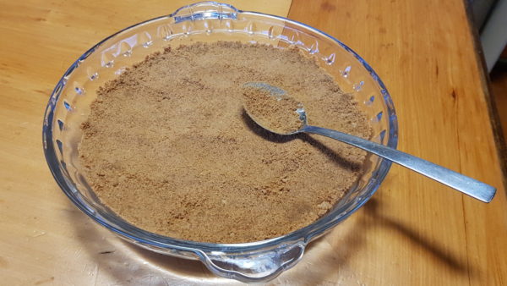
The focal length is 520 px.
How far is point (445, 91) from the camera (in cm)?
47.8
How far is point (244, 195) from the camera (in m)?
0.370
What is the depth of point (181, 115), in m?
0.421
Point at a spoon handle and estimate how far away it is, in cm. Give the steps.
Position in the image: (413, 164)
Edges: (307, 125), (493, 195)
Span in the image = √((493 − 307)² + (195 − 125)²) = 199 px
Real span ≈ 12.9 cm
Depth = focal length × real span / span in the image = 520 × 12.9 / 199 = 33.7 cm
